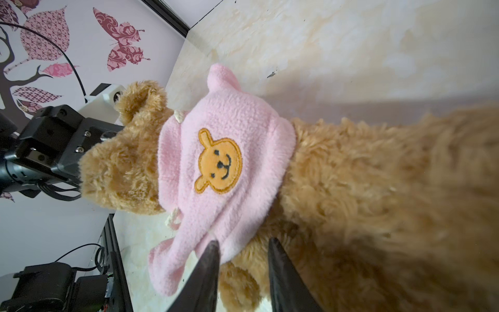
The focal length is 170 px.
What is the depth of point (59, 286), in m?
0.312
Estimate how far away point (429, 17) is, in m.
0.134
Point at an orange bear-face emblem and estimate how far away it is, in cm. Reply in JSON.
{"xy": [218, 162], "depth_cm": 10.4}
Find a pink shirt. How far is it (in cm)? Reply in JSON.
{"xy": [216, 216], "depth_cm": 10.1}
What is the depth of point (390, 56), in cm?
14.5
